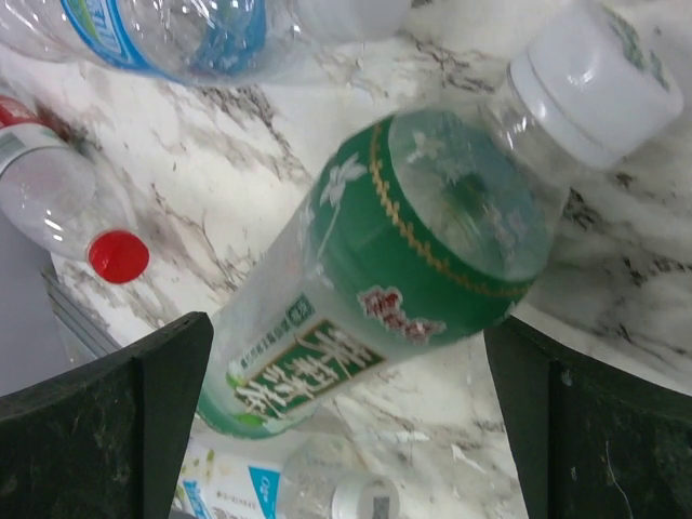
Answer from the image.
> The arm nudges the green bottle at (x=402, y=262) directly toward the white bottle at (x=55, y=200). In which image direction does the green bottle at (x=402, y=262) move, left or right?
left
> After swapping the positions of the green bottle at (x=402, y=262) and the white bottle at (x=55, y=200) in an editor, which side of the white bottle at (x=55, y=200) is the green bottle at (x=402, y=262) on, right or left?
left
